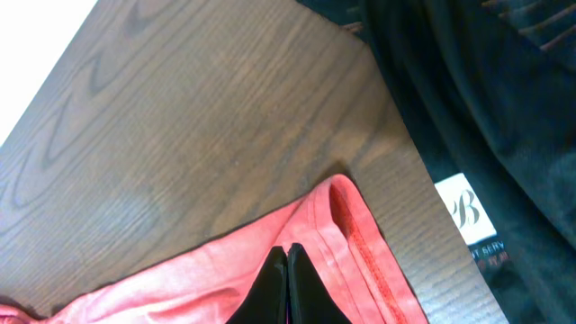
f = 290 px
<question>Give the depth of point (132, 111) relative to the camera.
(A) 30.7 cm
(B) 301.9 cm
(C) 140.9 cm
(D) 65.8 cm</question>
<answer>(A)</answer>
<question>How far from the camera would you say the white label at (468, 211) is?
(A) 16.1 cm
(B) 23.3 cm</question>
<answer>(A)</answer>
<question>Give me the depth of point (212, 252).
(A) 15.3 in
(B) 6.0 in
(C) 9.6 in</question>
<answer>(C)</answer>
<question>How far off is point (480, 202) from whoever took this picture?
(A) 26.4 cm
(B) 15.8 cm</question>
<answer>(B)</answer>
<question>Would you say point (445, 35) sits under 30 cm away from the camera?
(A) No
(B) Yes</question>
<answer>(B)</answer>
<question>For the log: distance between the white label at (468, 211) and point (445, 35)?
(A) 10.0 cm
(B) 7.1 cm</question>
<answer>(A)</answer>
